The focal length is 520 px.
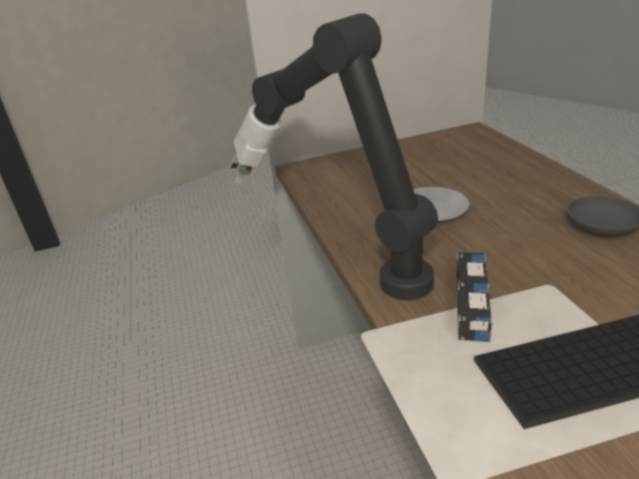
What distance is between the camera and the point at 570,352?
30.68 inches

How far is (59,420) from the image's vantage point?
5.489ft

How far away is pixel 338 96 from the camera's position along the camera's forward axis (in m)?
1.456

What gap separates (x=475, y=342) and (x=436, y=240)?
0.992 feet

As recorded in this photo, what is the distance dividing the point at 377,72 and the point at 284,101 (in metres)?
0.531

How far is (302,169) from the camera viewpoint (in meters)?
1.458

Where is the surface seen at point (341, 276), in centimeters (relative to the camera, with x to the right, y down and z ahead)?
(4.4, 7.2, 103.6)

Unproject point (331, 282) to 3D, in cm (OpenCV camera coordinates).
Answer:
(4.0, 14.6, 177.1)

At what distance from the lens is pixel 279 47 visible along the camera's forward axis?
134.1 cm

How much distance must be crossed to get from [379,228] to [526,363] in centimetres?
30.6

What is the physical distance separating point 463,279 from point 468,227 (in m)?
0.247

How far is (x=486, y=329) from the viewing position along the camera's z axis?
81.8 cm

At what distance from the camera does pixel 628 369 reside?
748mm

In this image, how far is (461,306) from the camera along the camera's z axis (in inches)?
33.37

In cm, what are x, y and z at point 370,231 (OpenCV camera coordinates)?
(11.1, -1.8, 114.6)

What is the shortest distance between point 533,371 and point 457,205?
505mm

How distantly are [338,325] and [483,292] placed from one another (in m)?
1.047

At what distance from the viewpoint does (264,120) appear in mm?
1069
